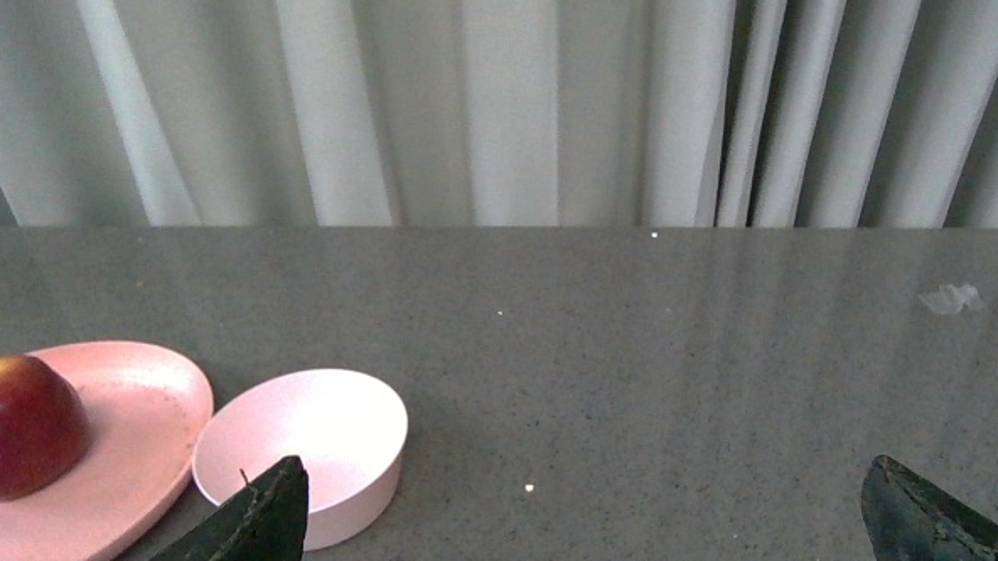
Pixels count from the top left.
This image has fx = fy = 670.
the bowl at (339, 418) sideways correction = 13.3 centimeters left
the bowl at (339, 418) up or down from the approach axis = down
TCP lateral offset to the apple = 29.4 centimeters left
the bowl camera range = 43.7 centimeters
